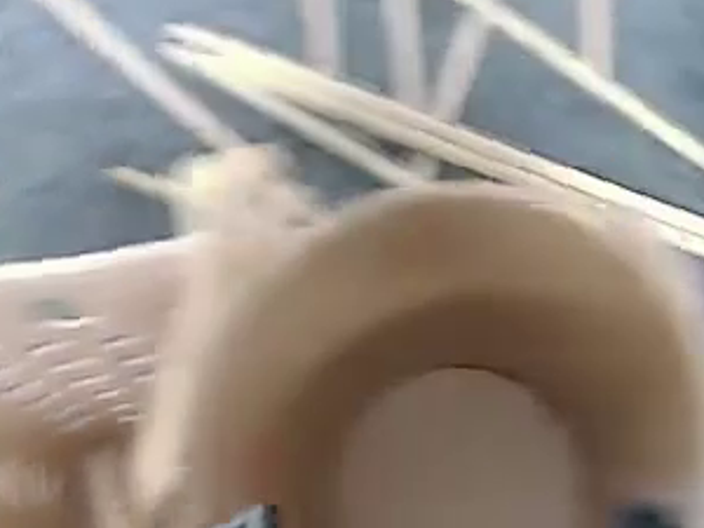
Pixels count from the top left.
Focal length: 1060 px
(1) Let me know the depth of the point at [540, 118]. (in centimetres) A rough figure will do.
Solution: 33 centimetres
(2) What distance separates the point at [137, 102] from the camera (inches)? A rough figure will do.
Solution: 13 inches
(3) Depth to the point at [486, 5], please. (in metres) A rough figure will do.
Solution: 0.34 metres
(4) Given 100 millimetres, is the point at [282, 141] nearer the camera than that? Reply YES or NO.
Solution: NO
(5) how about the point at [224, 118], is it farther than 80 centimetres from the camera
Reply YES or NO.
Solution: NO
